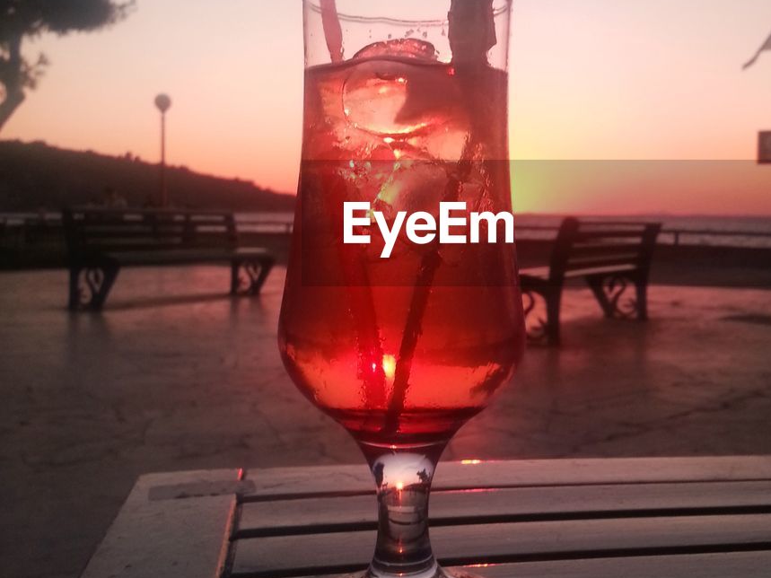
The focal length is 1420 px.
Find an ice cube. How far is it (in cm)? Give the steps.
Location: (395, 88)
Endpoints: (341, 100), (450, 75)
Apparent size = √((450 - 341)² + (100 - 75)²) = 112 px
Actual size ≈ 3.2 cm
Depth = focal length × actual size / apparent size = 1420 × 3.2 / 112 = 40.6 cm
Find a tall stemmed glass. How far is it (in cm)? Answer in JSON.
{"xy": [405, 303], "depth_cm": 39.4}
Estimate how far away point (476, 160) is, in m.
0.414
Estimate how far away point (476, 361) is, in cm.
39.8
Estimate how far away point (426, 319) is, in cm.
39.2
